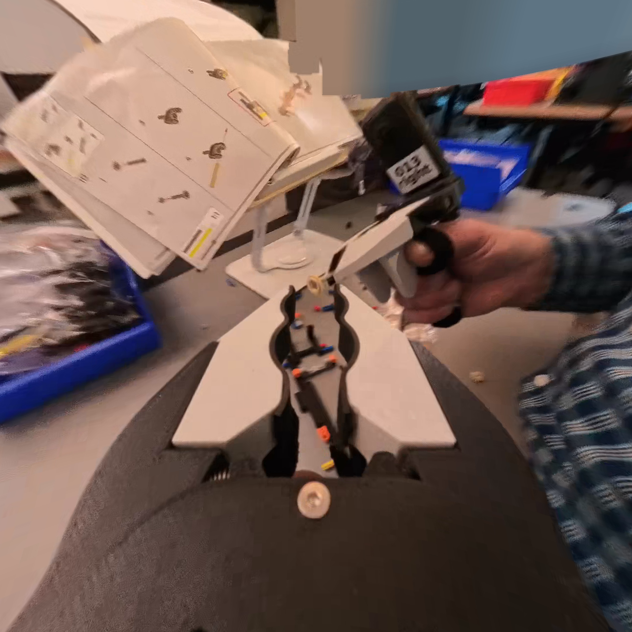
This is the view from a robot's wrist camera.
> Is the cream paper instruction booklet at pixel (x=153, y=143) nearer to the point the photo was taken from than the point at (x=364, y=197)?
Yes.
> What's the distance from my viewpoint to the blue plastic bin at pixel (x=85, y=359)?
Around 305 mm.
> If I drew a straight line from the cream paper instruction booklet at pixel (x=153, y=143) to the point at (x=343, y=467), how long would it be?
Around 384 mm.
> Tell me how far into the scene the point at (x=539, y=184) sits, measured from the camera.
Around 2232 mm.
> please estimate depth for the point at (x=343, y=467)
Around 248 mm.
> please estimate depth for the point at (x=470, y=564)
Around 42 mm.
> Give me the range from the camera to the point at (x=602, y=125).
Around 1271 mm.
> In this picture, how far from the camera is the point at (x=193, y=334)?
Around 392 mm.
